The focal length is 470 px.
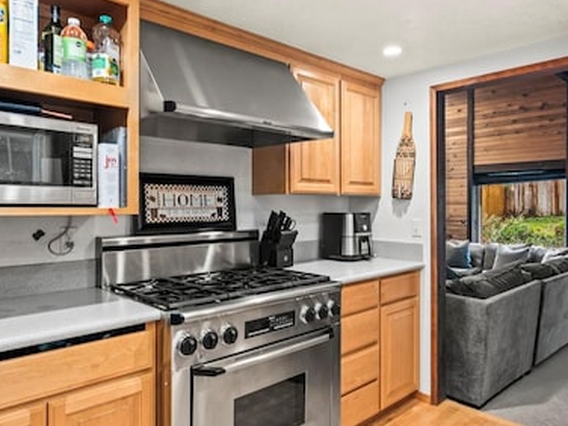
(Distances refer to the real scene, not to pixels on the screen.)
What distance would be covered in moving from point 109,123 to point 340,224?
1.71 meters

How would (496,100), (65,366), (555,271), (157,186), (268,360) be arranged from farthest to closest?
(496,100)
(555,271)
(157,186)
(268,360)
(65,366)

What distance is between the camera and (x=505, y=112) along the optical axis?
5.84 metres

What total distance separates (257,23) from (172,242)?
1.21 meters

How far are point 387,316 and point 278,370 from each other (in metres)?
1.03

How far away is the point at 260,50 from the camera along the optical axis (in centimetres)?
265

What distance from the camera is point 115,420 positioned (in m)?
1.69

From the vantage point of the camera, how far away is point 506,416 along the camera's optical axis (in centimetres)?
291

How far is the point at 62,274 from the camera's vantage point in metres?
2.13

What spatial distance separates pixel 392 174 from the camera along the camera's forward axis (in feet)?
11.2

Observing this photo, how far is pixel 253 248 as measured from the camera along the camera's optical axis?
285 centimetres

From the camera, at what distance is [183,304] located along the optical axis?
6.02 ft

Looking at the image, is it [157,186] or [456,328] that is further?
[456,328]

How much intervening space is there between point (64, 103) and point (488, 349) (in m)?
2.81

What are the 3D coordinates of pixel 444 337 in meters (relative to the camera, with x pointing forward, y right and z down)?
(3.22, 1.11, 0.86)

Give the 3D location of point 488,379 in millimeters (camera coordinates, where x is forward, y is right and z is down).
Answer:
(3065, 1346, 1097)

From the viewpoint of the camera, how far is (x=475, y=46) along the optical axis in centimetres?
273

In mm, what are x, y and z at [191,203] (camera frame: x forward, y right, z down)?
(2589, -506, -53)

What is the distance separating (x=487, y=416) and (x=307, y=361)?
1459 millimetres

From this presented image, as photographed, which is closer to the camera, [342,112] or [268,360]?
[268,360]

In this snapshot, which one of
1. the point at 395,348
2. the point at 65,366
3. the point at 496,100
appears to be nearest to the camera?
the point at 65,366

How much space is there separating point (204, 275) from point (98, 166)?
885 mm

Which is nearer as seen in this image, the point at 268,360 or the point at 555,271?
the point at 268,360
